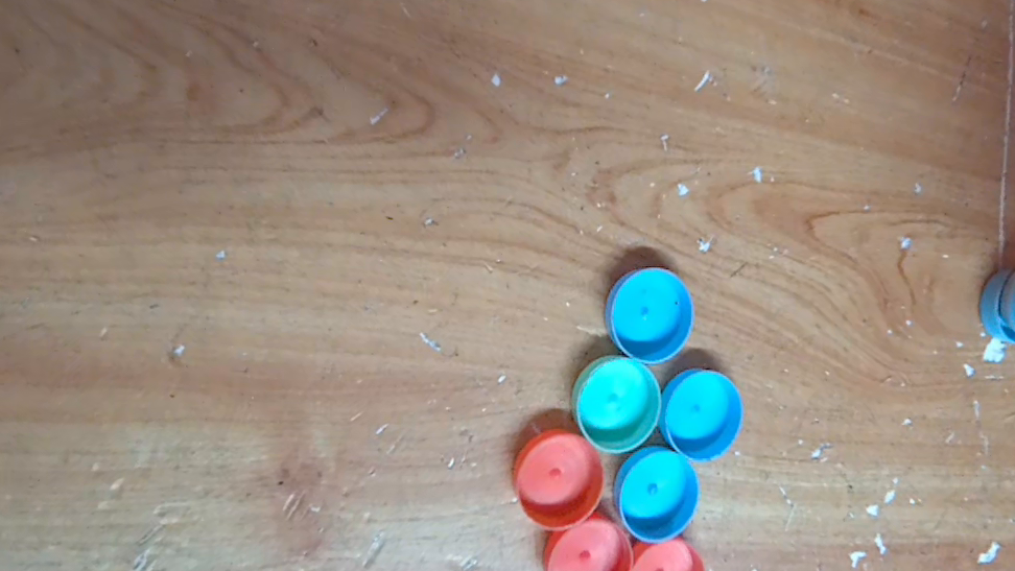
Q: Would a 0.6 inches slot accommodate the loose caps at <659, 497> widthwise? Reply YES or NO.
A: NO
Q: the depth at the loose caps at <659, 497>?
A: ~221 millimeters
